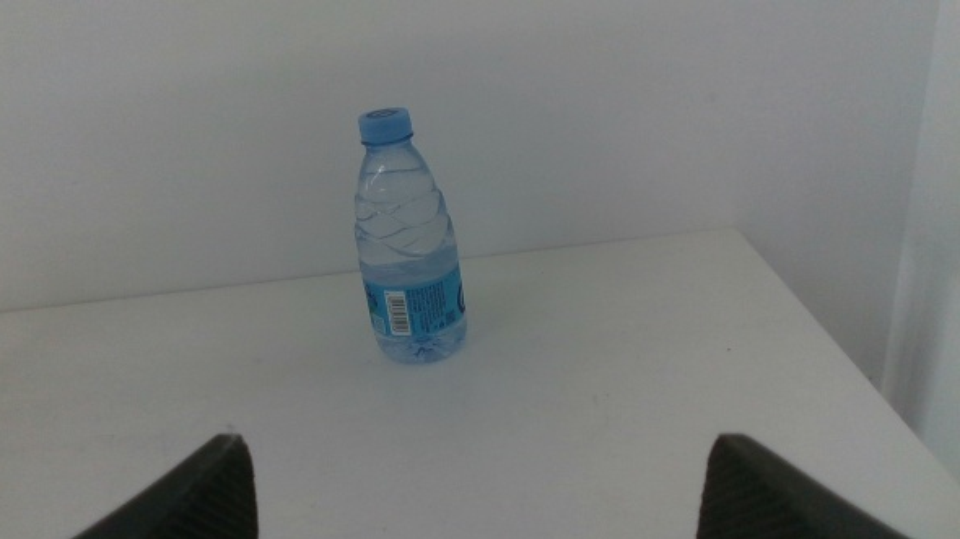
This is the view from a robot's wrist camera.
The Euclidean distance from the gripper fingertips to the bottle located at (404, 228) is 34.1 centimeters.
